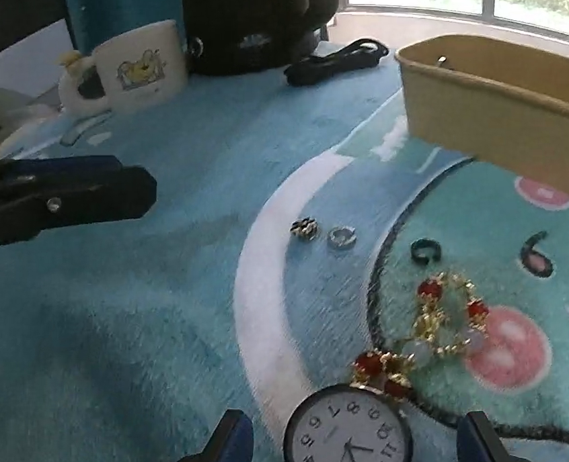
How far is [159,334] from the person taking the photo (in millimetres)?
166

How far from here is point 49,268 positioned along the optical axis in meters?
0.223

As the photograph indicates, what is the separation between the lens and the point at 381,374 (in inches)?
5.05

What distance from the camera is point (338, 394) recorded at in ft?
0.394

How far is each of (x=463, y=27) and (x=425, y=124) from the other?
1744 millimetres

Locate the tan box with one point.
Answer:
(520,118)

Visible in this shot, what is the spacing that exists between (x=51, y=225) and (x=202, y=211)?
11.3 centimetres

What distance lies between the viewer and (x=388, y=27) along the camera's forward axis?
1.806 m

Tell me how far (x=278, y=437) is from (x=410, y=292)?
0.078 metres

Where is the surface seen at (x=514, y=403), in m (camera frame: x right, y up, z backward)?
(0.074, -0.055, -0.111)

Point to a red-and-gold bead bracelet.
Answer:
(440, 319)

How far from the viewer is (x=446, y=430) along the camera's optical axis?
0.110 metres

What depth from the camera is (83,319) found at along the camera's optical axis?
0.183m

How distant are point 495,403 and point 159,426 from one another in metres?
0.117

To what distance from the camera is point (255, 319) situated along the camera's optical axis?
163mm

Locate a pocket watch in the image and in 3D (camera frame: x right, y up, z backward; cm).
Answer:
(347, 448), at (1.7, -6.4, -10.9)

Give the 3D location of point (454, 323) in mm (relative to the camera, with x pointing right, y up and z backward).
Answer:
(63, -33, -140)

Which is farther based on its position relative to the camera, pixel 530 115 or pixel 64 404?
pixel 530 115

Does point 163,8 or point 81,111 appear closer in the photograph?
point 81,111

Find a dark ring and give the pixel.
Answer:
[425,250]

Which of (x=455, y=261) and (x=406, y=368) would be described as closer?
(x=406, y=368)
